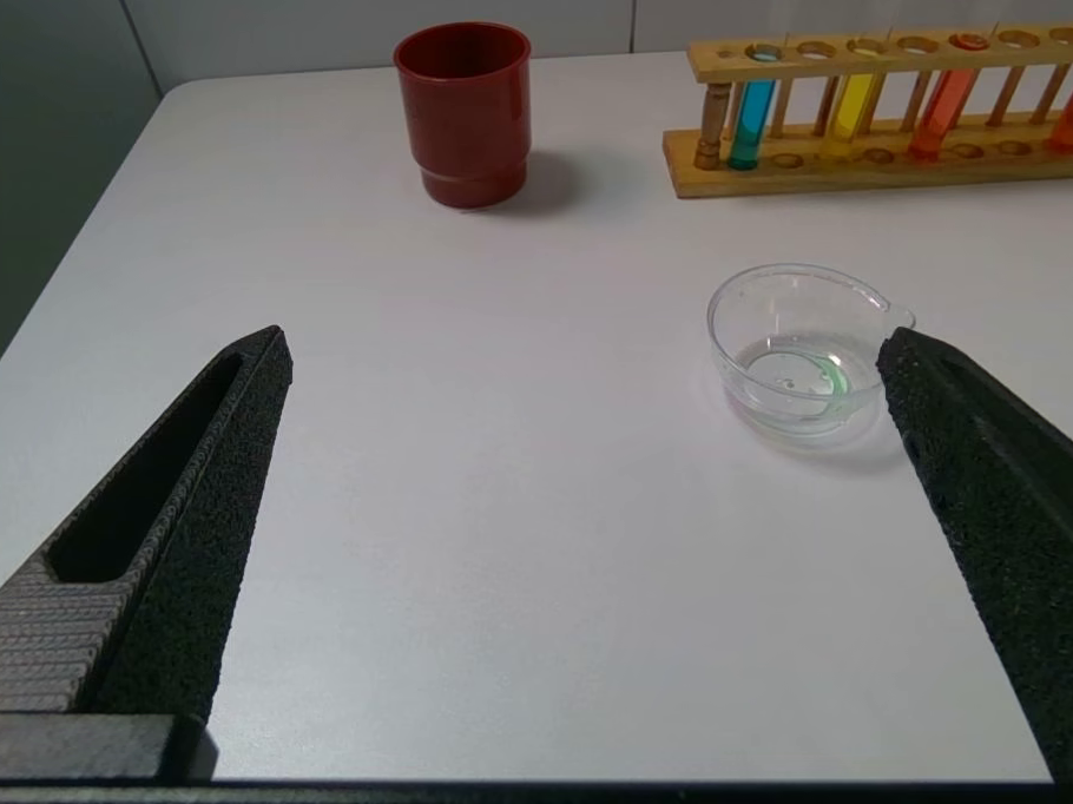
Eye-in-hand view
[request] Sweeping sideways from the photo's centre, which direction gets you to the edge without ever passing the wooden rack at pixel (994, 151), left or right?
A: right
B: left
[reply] B: left
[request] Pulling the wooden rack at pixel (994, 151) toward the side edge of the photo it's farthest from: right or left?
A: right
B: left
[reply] B: left
